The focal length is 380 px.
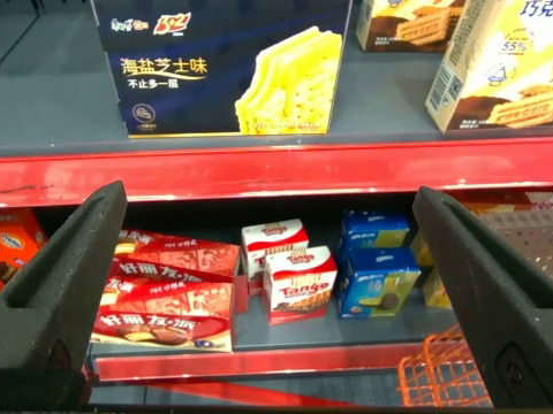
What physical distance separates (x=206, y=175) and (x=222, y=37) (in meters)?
0.112

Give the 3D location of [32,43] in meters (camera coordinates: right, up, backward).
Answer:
(-0.282, 0.191, -0.411)

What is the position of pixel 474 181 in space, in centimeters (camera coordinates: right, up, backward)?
(18.1, 2.4, -36.1)

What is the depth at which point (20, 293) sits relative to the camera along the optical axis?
0.238 feet

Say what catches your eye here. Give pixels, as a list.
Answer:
- red wire basket [451,368]

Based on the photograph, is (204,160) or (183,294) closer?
(204,160)

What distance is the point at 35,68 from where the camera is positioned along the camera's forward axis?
371 millimetres

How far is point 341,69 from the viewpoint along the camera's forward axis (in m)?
0.412

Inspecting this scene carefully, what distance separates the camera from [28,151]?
11.14 inches

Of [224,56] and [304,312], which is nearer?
[224,56]

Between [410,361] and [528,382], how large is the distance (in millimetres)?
561

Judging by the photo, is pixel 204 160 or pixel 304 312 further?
pixel 304 312

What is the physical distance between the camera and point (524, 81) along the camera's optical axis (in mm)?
299

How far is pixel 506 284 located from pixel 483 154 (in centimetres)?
29.9

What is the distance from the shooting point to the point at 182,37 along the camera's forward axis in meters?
0.246

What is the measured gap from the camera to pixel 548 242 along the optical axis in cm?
37.9

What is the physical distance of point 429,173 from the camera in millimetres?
353

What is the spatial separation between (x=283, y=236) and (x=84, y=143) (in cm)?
35.7
